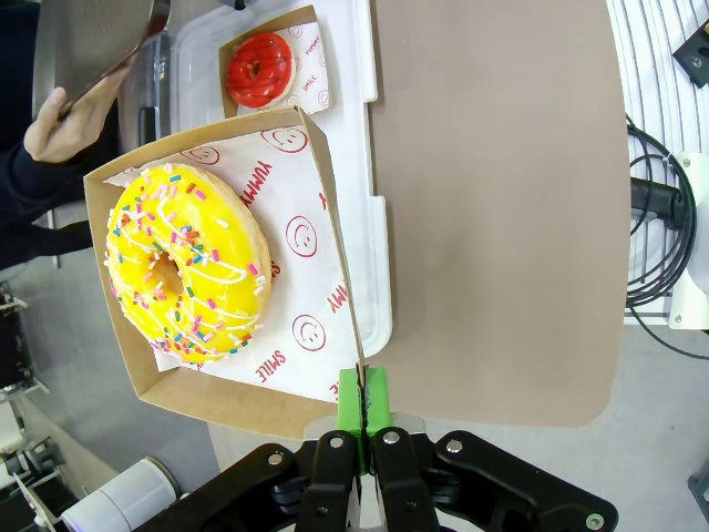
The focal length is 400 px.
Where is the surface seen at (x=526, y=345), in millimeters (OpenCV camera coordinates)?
(184, 78, 396)

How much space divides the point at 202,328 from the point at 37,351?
4570 mm

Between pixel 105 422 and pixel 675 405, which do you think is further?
pixel 105 422

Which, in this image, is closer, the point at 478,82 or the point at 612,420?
the point at 478,82

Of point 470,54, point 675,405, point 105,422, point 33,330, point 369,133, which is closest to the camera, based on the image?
point 470,54

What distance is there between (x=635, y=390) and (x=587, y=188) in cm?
108.8

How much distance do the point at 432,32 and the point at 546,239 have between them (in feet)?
0.801

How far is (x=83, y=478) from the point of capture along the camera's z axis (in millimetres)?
3557

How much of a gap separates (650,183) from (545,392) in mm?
290

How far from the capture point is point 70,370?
2.849 metres

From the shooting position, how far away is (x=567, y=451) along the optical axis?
1.173 m

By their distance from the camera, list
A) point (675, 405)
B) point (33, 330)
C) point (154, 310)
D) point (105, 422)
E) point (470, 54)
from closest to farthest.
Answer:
1. point (154, 310)
2. point (470, 54)
3. point (675, 405)
4. point (105, 422)
5. point (33, 330)

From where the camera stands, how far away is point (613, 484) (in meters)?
1.112

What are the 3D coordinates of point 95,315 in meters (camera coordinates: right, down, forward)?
(-1.793, 0.302, 2.382)

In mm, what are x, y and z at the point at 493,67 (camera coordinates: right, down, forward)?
(140, -205, 349)

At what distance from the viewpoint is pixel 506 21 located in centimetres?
33.1

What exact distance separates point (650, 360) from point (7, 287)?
17.925 feet

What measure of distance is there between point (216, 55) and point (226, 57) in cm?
4.0

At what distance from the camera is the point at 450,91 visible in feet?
1.223

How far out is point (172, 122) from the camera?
49.7 centimetres

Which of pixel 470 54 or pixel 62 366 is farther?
pixel 62 366

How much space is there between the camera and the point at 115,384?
2.467 m

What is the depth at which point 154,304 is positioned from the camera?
167mm
